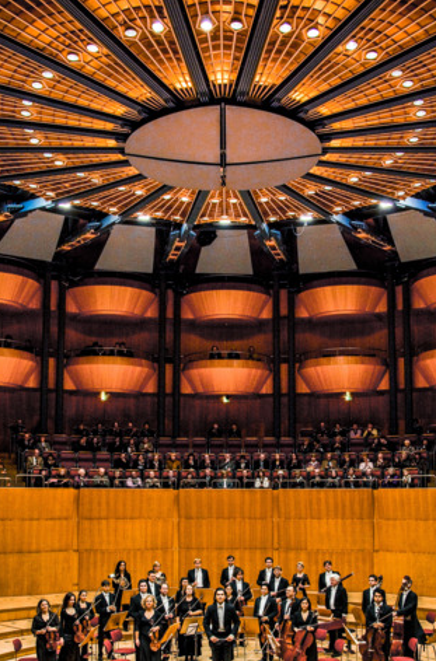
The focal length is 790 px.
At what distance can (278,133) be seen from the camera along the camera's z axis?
42.0 ft

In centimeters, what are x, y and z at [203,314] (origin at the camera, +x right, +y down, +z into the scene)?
(-41, -46, 2334)

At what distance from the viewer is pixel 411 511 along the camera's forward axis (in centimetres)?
1694

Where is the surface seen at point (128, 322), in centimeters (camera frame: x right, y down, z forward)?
(-277, -22, 2446)

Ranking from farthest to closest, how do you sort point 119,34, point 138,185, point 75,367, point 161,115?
point 75,367 → point 138,185 → point 161,115 → point 119,34

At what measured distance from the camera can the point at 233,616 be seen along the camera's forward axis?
34.5 ft

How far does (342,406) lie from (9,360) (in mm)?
9795

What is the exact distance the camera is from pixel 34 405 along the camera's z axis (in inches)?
908

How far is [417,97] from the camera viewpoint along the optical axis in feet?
39.2

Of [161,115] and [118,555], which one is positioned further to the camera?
[118,555]

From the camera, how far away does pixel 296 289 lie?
23802 mm

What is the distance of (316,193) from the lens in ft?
53.7

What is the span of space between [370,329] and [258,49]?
14423 mm

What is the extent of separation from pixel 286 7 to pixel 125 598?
11.4m

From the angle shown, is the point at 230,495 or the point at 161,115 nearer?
the point at 161,115

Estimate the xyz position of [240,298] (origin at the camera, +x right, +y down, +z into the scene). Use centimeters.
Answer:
(66, -91, 2316)

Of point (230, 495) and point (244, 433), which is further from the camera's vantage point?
point (244, 433)

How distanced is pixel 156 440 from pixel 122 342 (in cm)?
352

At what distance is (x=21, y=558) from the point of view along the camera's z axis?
55.5ft

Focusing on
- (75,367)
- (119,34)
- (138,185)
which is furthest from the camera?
(75,367)

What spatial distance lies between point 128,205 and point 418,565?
33.1 feet

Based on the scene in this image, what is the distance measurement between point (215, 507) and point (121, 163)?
26.5 ft

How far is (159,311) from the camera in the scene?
23.7 m
